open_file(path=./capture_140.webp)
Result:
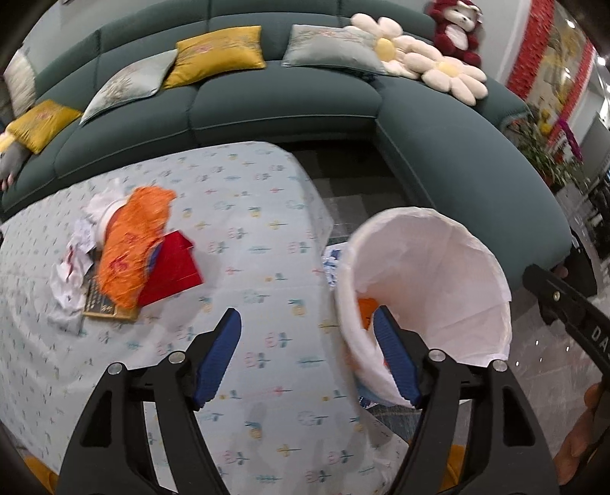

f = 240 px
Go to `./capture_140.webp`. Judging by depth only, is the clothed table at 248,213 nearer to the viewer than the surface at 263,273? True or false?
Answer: false
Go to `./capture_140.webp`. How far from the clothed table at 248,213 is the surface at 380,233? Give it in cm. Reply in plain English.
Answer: Straight-line distance, the surface at 380,233 to the clothed table at 248,213: 17.0 centimetres.
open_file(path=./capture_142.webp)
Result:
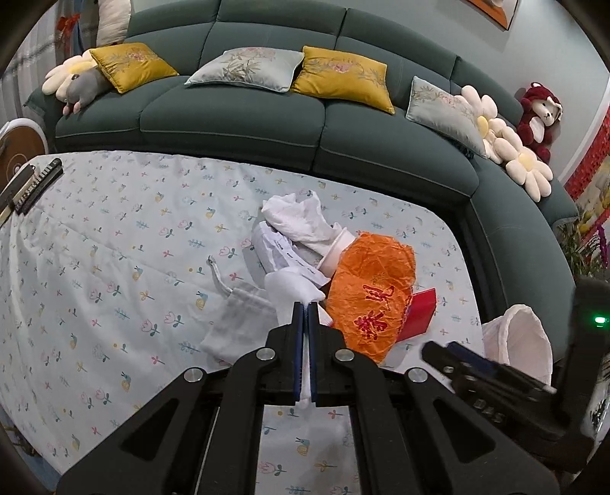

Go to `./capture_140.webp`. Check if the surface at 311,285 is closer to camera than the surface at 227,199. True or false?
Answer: true
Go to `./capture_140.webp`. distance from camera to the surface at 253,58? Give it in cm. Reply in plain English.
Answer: The surface at 253,58 lies at roughly 68.9 centimetres from the camera.
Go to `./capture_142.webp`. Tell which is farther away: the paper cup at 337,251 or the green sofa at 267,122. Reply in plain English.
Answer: Of the paper cup at 337,251 and the green sofa at 267,122, the one farther from the camera is the green sofa.
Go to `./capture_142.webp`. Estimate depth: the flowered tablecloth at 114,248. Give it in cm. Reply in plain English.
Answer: The depth of the flowered tablecloth at 114,248 is 24.6 centimetres.
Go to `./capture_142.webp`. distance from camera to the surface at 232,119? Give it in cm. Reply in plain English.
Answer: The camera is separated from the surface at 232,119 by 66.7 centimetres.
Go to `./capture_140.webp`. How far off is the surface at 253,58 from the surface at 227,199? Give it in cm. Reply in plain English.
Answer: distance from the surface at 227,199 to the surface at 253,58 is roughly 78.9 centimetres
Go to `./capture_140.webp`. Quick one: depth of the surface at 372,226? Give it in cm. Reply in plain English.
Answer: The range from the camera to the surface at 372,226 is 26.3 centimetres.
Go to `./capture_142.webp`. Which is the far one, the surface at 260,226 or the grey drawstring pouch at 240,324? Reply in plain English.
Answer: Between the surface at 260,226 and the grey drawstring pouch at 240,324, the one lying at greater depth is the surface at 260,226.
